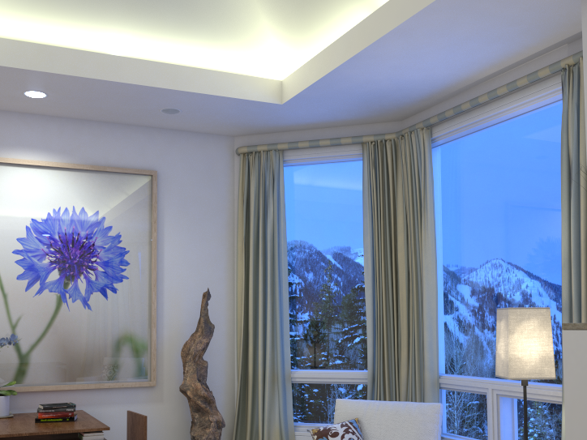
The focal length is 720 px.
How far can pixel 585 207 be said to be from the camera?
330cm

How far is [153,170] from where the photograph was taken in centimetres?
497

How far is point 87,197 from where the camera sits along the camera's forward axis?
15.6 feet

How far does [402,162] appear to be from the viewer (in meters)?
4.73

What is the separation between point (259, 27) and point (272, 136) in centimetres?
99

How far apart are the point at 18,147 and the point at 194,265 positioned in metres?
1.37

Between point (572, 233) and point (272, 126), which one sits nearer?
point (572, 233)

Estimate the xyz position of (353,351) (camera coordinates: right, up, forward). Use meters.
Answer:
(0.41, -0.90, 4.85)

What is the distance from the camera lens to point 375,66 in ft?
12.7

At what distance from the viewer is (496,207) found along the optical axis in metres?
4.10

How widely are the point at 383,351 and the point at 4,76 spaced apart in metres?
2.82

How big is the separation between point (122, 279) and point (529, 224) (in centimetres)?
260

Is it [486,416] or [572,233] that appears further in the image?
[486,416]

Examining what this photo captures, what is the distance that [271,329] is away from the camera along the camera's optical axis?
4.90 meters

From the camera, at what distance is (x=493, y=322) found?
4045 mm

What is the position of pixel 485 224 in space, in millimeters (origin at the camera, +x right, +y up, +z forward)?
(1111, -30, 4170)

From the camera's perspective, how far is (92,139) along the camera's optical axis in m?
4.82

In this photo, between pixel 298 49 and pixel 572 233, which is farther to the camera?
pixel 298 49

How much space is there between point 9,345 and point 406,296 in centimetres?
252

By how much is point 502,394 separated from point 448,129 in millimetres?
1607

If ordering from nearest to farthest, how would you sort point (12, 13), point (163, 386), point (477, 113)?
point (12, 13)
point (477, 113)
point (163, 386)

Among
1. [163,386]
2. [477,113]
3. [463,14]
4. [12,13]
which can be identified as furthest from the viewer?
[163,386]

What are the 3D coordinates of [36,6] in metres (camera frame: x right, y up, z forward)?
(-1.36, 1.13, 3.90)
